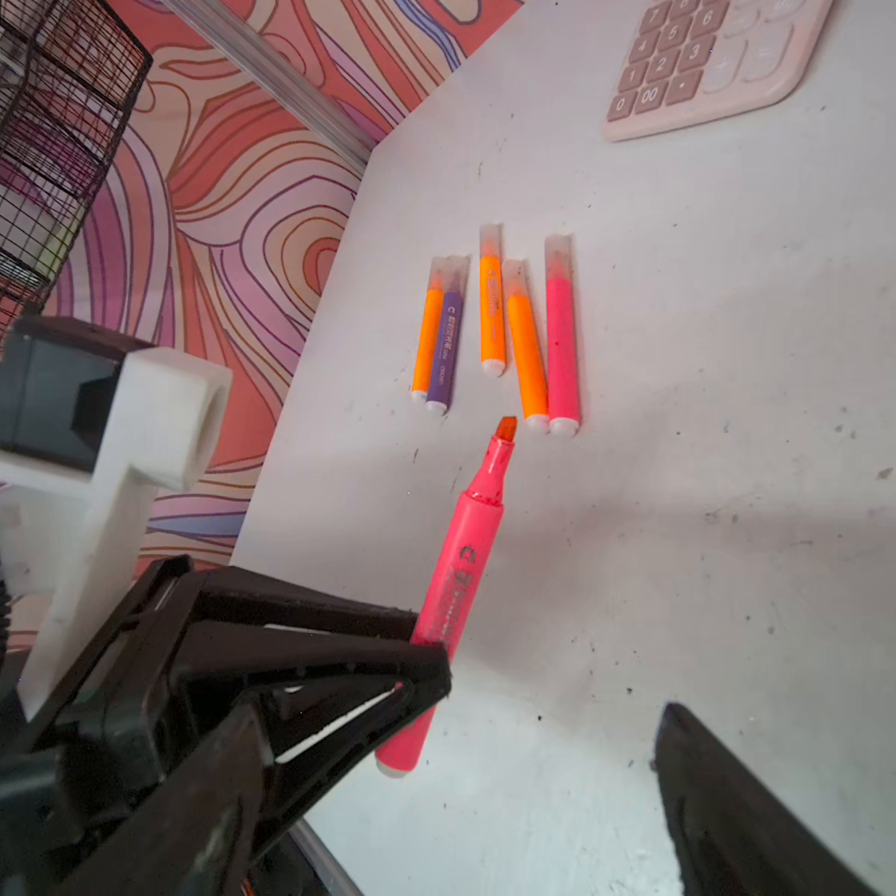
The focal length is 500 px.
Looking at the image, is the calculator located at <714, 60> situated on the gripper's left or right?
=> right
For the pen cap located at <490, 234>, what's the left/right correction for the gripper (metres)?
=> right 0.036 metres
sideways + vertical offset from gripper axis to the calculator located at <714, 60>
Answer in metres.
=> right 0.141 metres, up 0.138 metres
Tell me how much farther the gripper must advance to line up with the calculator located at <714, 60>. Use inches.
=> 10.0 inches
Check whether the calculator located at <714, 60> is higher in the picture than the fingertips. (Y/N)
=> Y
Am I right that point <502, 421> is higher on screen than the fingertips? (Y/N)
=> Y
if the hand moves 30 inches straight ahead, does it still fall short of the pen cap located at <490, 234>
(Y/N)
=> N
